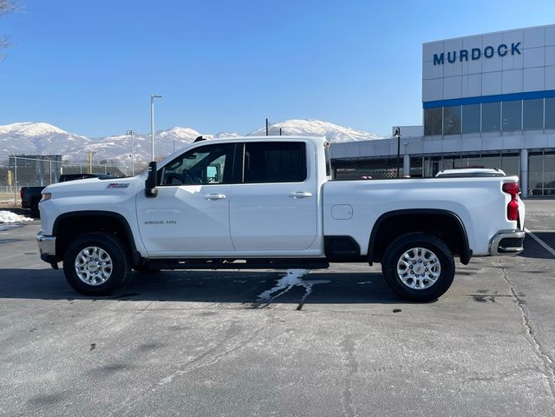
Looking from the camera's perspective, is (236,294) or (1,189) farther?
(1,189)

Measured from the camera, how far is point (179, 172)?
6.83 m

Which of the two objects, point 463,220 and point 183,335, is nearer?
point 183,335

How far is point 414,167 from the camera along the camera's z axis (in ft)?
132

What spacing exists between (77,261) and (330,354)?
4.06m

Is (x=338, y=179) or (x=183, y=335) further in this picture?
(x=338, y=179)

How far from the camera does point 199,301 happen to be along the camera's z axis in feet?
22.0

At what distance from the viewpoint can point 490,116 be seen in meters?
35.3

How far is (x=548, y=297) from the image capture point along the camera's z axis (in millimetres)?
6660

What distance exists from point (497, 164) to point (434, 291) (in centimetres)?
3321

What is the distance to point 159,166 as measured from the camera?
6820mm

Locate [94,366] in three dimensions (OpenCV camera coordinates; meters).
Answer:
(-1.64, 1.41, 4.44)

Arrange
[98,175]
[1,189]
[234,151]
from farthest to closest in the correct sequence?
[1,189] → [98,175] → [234,151]

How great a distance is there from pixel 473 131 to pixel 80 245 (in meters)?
34.1

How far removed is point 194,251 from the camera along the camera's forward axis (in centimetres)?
677

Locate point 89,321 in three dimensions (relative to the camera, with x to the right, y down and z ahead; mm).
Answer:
(-2210, 1322, 5816)

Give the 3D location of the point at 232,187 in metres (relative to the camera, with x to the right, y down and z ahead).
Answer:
(-0.60, -0.29, 6.64)

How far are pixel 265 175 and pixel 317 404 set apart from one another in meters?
3.62

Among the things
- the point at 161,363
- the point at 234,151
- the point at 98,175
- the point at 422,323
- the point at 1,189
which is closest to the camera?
the point at 161,363

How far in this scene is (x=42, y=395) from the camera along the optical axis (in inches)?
152

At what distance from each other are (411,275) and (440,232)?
2.76 feet

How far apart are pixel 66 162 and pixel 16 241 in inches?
869

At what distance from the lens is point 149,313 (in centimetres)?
614
